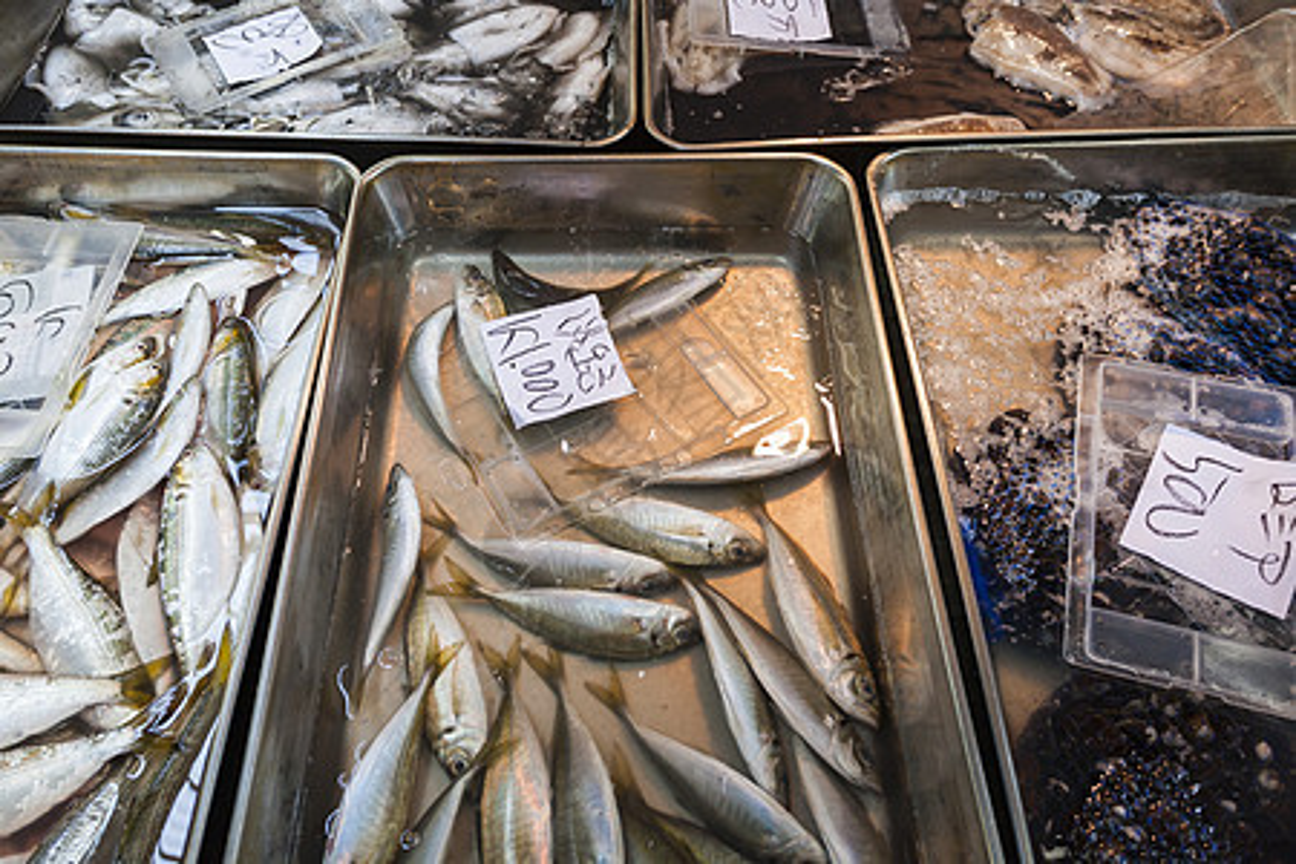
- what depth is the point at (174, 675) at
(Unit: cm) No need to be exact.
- 53 centimeters
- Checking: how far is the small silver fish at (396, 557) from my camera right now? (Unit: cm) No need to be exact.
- 58 centimeters
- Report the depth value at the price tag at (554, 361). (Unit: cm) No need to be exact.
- 65 centimeters
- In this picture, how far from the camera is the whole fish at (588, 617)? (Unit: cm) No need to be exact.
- 56 centimeters
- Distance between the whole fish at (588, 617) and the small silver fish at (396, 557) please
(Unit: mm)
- 134 millimeters
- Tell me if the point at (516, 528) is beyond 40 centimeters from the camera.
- yes
